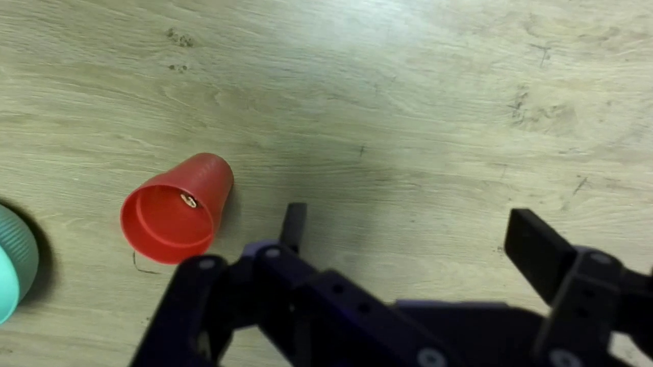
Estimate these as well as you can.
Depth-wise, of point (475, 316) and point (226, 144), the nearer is point (475, 316).
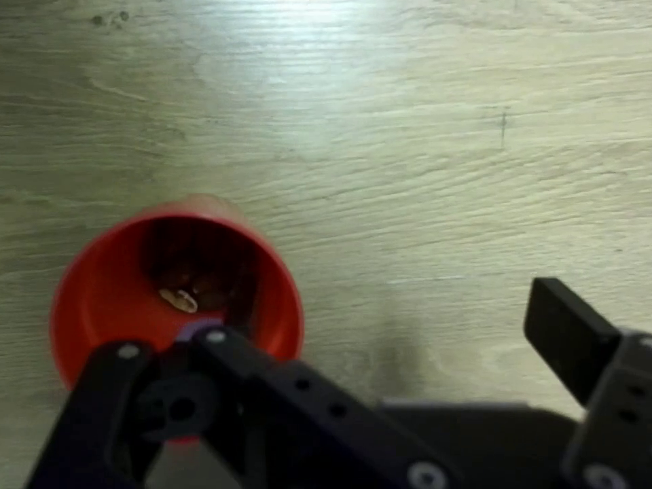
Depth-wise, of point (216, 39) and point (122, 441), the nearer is point (122, 441).
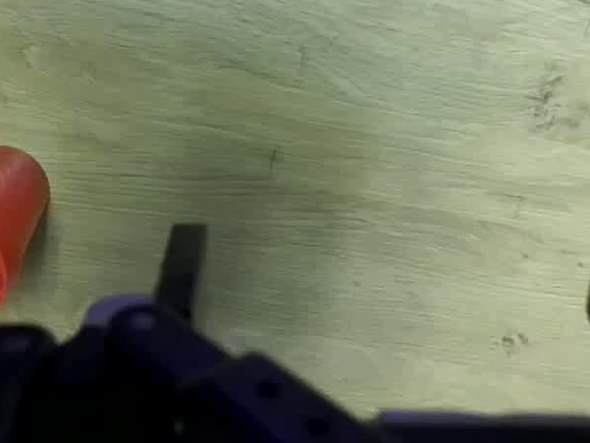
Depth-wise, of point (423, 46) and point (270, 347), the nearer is point (423, 46).
